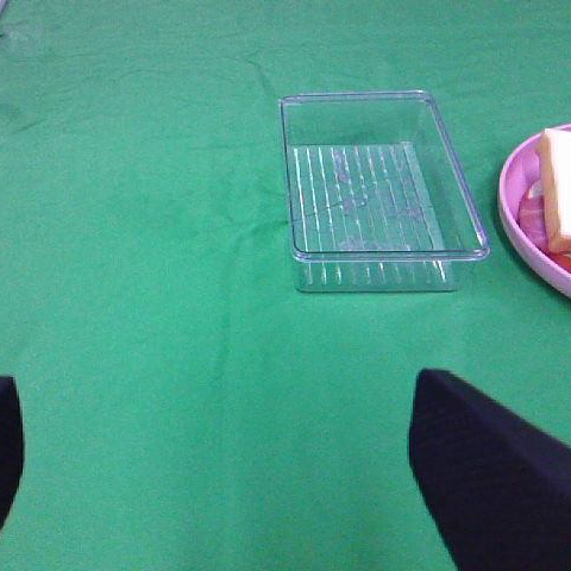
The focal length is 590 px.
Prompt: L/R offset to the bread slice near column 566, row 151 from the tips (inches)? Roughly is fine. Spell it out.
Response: Right: eleven inches

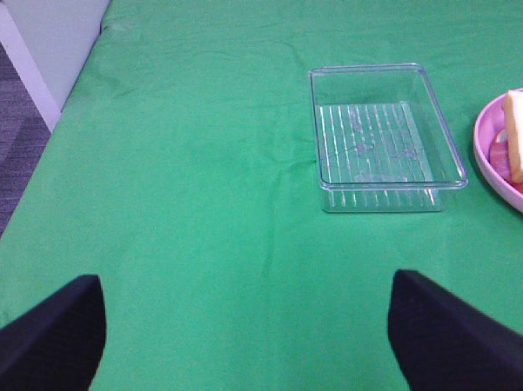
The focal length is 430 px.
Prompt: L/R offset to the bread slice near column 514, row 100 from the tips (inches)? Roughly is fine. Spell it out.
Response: Right: eleven inches

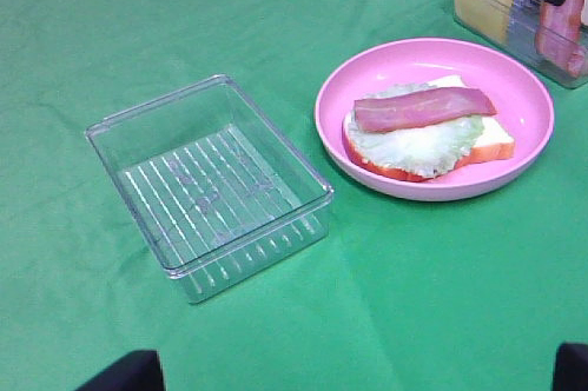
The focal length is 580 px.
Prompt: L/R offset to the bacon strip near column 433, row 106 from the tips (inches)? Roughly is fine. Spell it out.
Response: Right: three inches

